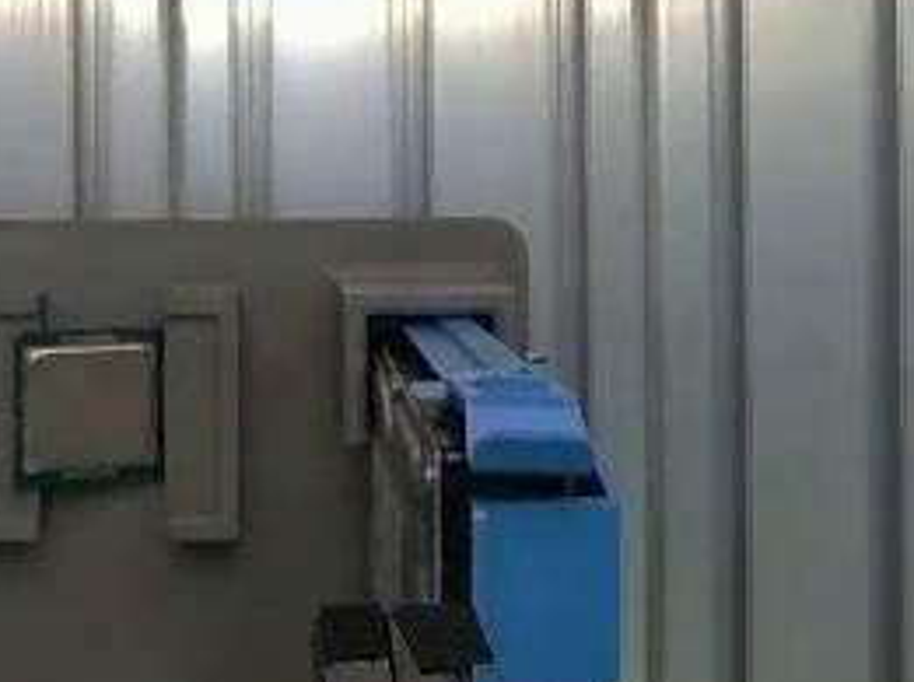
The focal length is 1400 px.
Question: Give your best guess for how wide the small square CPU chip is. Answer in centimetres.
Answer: 3

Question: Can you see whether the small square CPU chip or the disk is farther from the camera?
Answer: small square CPU chip

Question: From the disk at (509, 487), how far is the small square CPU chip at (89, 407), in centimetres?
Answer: 16

